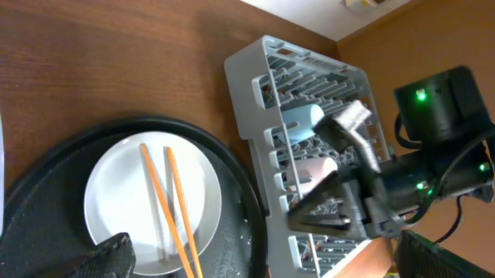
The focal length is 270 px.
The TCP must translate sideways to align with the plate located at x=122, y=209, by 18.1 cm left.
Counting only the direction the gripper points, the plate located at x=122, y=209 is ahead of the jaw tips by 20.0 cm.
